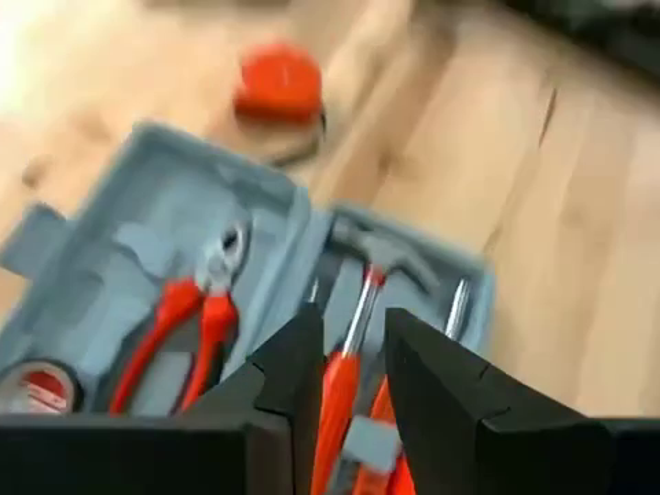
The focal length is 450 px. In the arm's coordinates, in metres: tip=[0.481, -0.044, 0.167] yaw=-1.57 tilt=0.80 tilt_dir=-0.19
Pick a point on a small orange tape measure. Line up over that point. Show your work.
Small orange tape measure: at (278, 83)
Where the gripper would land: (276, 404)
Offset right in the image: about -0.008 m
Offset up in the image: about 0.217 m
Image right, in the arm's axes = (cos(yaw), sin(yaw)) = (cos(-1.57), sin(-1.57)) = (0.001, -1.000)
Image up, in the arm's axes = (-sin(yaw), cos(yaw)) = (1.000, 0.001)
Move = offset right * image right + offset up * image up = -0.008 * (0.001, -1.000) + 0.217 * (1.000, 0.001) = (0.217, 0.008) m
Goal = tip + move = (0.481, -0.044) + (0.217, 0.008) = (0.698, -0.036) m
Length of the move = sqrt(0.217^2 + 0.008^2) = 0.217 m
Lined up before moving (within 0.02 m)? 0.217 >= 0.02, so no
